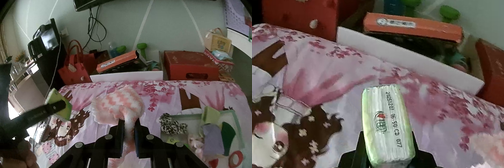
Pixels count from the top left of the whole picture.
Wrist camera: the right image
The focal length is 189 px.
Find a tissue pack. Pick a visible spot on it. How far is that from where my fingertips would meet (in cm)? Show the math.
Where the fingertips would meet: pixel (384, 138), depth ≈ 13.1 cm
Tissue pack: pixel (387, 120), depth ≈ 9.6 cm
Forward = object depth − fingertip depth = 9.6 − 13.1 = -3.5 cm
Right of the fingertips ≈ 0.2 cm
Down from the fingertips ≈ -1.8 cm
Total distance = √(forward² + right² + down²) = √((-3.5)² + 0.2² + (-1.8)²) = 3.9 cm
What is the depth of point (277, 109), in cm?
28.7
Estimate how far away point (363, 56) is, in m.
0.452
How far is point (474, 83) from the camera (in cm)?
45.7
